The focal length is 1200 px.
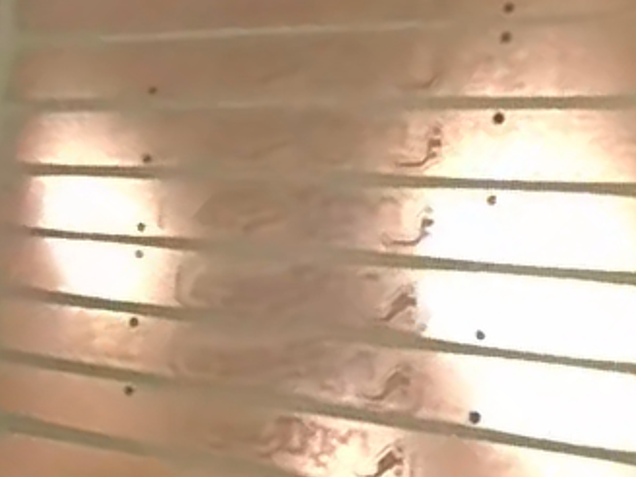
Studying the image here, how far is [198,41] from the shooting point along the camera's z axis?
0.291m

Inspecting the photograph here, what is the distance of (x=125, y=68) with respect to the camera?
299 mm

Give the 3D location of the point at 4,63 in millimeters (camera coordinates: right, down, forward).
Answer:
(-84, -47, 321)

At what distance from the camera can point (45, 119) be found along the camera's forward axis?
31.2cm

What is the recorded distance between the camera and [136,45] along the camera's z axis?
0.297 m

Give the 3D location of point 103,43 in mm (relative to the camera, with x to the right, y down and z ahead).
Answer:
(-54, -49, 302)

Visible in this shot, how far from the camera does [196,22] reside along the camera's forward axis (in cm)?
29.2

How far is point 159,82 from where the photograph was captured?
295 mm

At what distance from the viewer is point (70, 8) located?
311mm

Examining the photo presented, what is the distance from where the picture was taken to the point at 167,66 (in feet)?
0.965

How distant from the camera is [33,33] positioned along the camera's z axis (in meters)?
0.318
